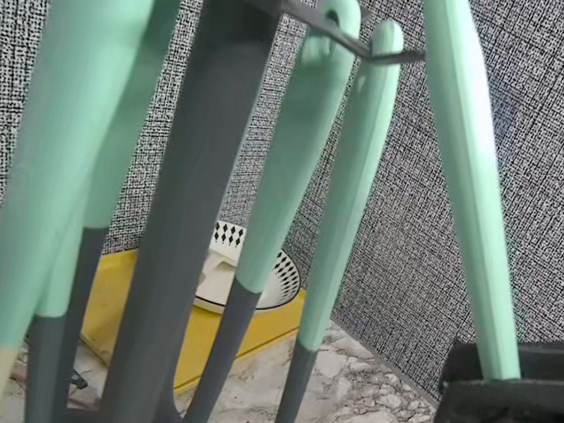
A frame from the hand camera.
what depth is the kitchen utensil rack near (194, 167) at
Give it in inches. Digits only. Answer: 6.1
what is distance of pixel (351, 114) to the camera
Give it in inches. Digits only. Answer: 5.9
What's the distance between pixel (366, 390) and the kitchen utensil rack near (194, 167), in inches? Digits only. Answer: 20.8
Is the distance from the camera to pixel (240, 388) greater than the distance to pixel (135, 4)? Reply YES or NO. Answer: YES
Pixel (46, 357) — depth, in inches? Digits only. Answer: 6.4
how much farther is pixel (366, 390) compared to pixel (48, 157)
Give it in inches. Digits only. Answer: 19.1
